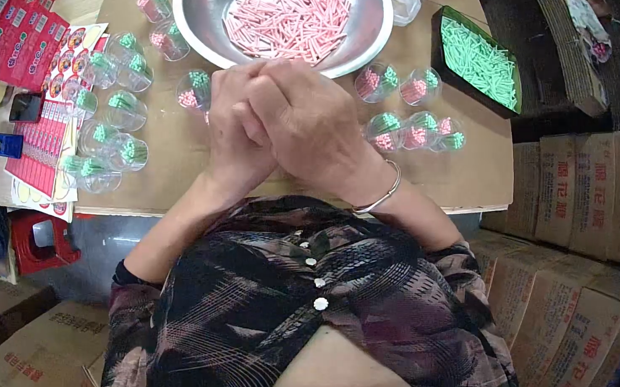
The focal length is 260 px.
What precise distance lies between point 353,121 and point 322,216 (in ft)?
0.485

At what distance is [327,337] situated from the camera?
0.179 meters

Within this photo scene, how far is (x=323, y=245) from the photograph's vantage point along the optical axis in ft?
0.775

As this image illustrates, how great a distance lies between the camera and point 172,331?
0.517 feet

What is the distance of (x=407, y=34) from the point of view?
46.6 centimetres

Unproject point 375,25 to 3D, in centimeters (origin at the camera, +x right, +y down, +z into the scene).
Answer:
(11.9, -27.6, 35.4)

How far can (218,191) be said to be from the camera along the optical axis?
22.8 centimetres

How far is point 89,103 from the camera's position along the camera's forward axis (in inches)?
13.65

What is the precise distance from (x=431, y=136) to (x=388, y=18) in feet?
0.703

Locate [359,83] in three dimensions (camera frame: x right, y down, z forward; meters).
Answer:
(0.095, -0.199, 0.437)

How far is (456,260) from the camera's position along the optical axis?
0.270m

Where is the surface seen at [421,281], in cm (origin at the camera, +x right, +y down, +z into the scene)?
(9.6, 7.4, 19.6)

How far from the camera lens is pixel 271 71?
16.0 centimetres

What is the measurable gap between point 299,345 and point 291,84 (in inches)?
7.20

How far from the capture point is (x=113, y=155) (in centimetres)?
33.1

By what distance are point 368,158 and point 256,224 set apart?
0.151 metres
